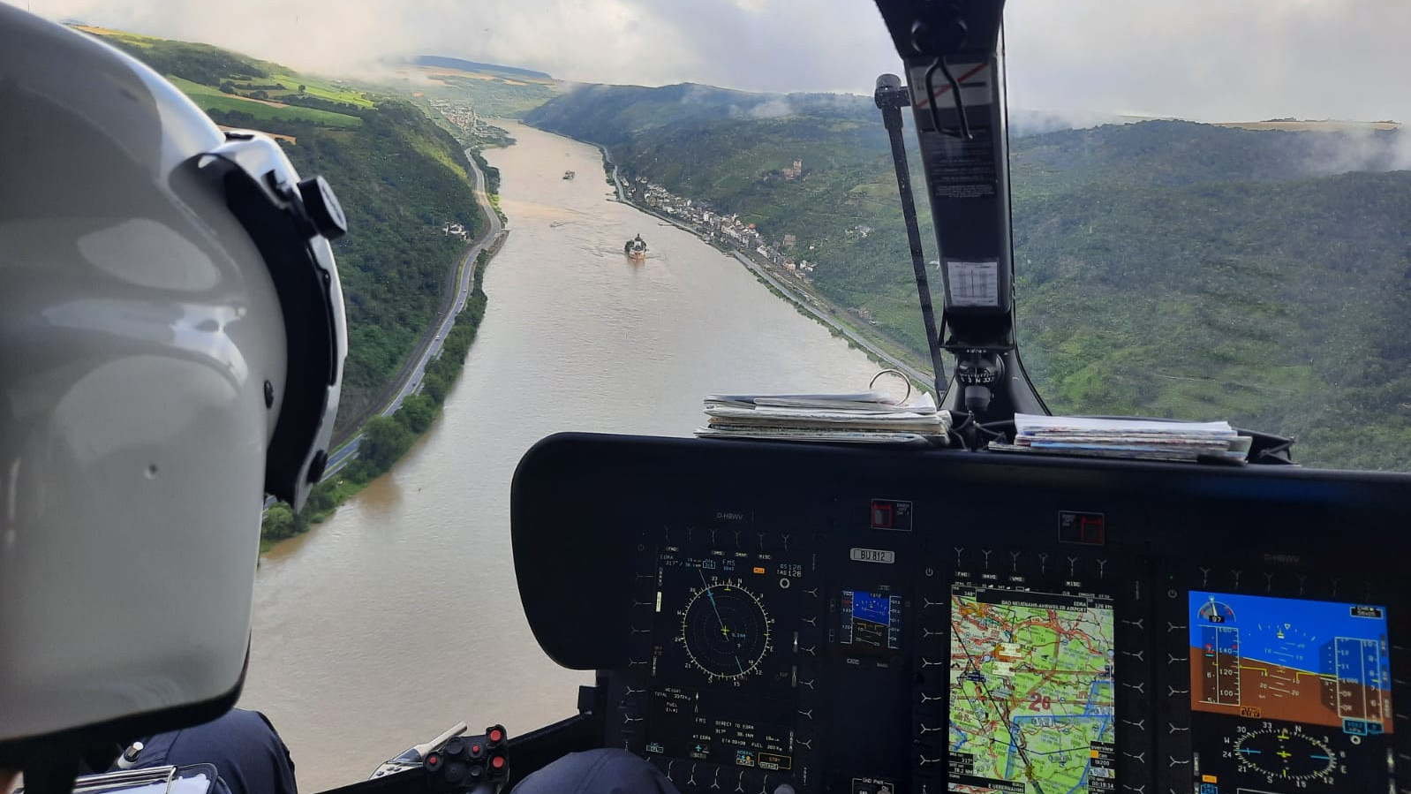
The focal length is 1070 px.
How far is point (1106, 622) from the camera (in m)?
1.157
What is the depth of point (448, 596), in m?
1.449
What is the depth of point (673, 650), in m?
1.283
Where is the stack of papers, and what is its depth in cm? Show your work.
Position in the image: (1128, 439)
Edge pixels: (992, 444), (1249, 442)
Size in the image = sqrt((1249 - 992)**2 + (444 - 442)**2) = 257 px
Real size ~ 27.0 cm
Depth = focal length * real size / size in the image = 1070 * 27.0 / 257 = 112.4 cm
